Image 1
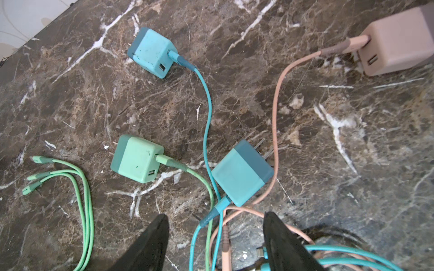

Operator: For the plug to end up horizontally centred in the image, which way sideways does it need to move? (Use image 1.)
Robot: right
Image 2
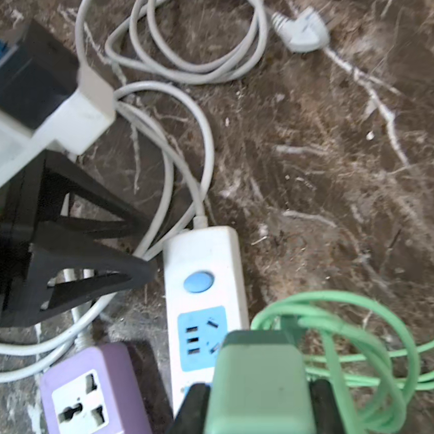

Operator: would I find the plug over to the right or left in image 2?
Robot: right
